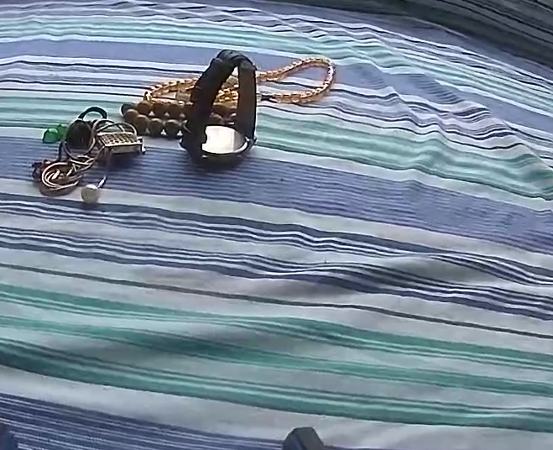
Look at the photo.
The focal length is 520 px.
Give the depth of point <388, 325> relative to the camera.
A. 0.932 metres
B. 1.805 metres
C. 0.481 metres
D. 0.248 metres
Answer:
D.
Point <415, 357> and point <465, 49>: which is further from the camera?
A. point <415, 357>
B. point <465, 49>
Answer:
B.
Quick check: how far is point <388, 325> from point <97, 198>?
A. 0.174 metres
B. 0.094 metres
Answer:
A.
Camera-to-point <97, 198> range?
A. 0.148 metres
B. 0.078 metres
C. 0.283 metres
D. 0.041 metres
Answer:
C.
